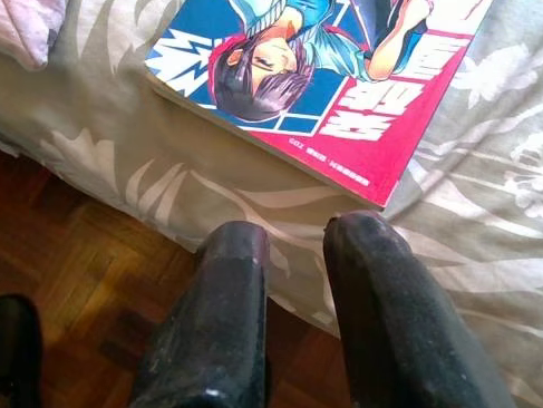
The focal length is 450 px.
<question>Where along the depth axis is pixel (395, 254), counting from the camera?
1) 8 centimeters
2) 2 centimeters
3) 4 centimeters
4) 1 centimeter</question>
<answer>1</answer>
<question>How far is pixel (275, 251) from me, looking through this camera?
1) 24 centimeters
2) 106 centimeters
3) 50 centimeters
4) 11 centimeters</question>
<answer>1</answer>
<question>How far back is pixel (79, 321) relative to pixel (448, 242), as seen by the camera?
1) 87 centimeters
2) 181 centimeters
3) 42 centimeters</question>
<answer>3</answer>
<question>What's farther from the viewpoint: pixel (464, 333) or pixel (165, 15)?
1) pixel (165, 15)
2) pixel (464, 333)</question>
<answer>1</answer>
